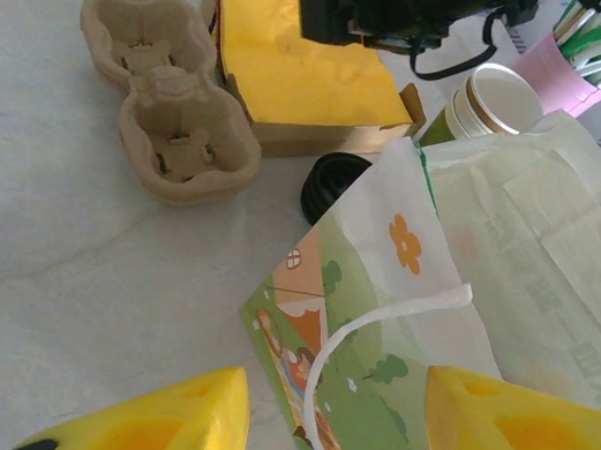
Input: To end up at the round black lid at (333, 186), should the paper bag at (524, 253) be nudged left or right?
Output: left
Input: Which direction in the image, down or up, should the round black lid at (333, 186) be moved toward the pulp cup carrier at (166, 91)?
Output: up
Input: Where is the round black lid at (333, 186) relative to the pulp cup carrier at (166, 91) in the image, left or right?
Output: right
